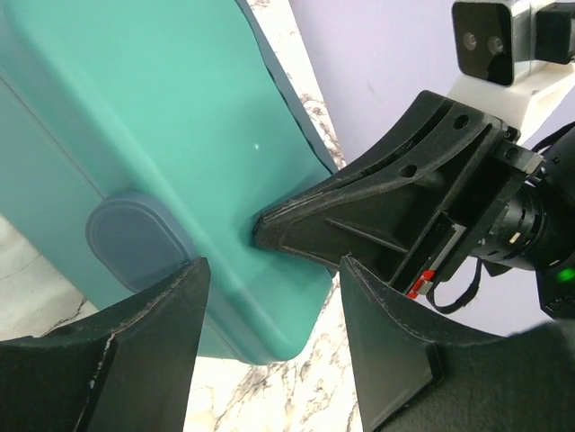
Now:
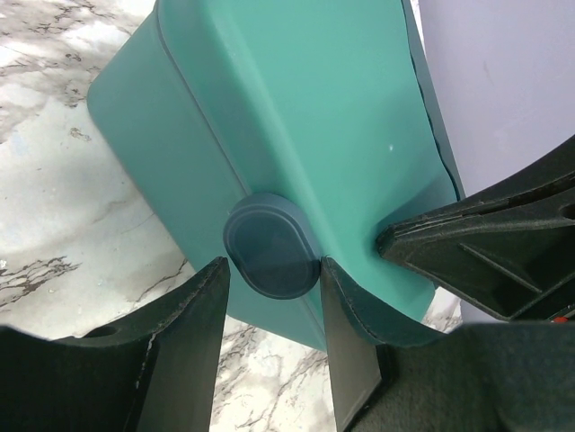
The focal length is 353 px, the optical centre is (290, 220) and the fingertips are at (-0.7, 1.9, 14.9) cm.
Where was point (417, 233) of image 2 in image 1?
[283, 215]
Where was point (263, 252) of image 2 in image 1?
[130, 247]
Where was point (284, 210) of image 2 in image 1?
[141, 202]
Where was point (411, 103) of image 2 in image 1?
[275, 109]
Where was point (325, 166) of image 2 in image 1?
[181, 164]
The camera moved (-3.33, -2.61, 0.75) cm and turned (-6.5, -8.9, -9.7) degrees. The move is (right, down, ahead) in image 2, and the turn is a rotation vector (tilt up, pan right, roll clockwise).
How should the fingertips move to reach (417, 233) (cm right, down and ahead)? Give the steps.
Match in image 1: (283, 215)
Lens distortion: small
Without the rotation = (283, 215) rotated by (6.5, 8.9, 9.7) degrees = (342, 178)
Shift in x = 342 - 417 = -75 px
Pixels from centre = 342 - 290 = 52 px
Depth = (focal length * move right - pixels from centre * move ahead) / shift = (353 * (-3.33) - 52 * 0.75) / (-75) = (-1175.49 - 39) / (-75) = -1214.49 / (-75) = 16.2 cm
Right of the camera = (x - centre x) * depth / focal length = (417 - 290) * 16.2 / 353 = 5.8 cm
Down from the camera = (y - centre y) * depth / focal length = (233 - 220) * 16.2 / 353 = 0.6 cm
Offset = (right, down, depth) - fingertips = (5.8, 0.6, 16.2) - (-0.7, 1.9, 14.9) = (6.5, -1.3, 1.3) cm
Between the fingers? no
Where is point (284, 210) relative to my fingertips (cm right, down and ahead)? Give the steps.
Match in image 1: (141, 202)
Lens distortion: small
Without the rotation = (141, 202) rotated by (6.5, 8.9, 9.7) degrees = (208, 144)
Shift in x = 208 - 284 = -76 px
Pixels from centre = 208 - 290 = -82 px
Depth = (focal length * move right - pixels from centre * move ahead) / shift = (353 * (-3.33) - (-82) * 0.75) / (-76) = (-1175.49 - (-61.5)) / (-76) = -1113.99 / (-76) = 14.7 cm
Right of the camera = (x - centre x) * depth / focal length = (284 - 290) * 14.7 / 353 = -0.2 cm
Down from the camera = (y - centre y) * depth / focal length = (210 - 220) * 14.7 / 353 = -0.4 cm
Offset = (right, down, depth) - fingertips = (-0.2, -0.4, 14.7) - (-0.7, 1.9, 14.9) = (0.5, -2.3, -0.2) cm
Between the fingers? no
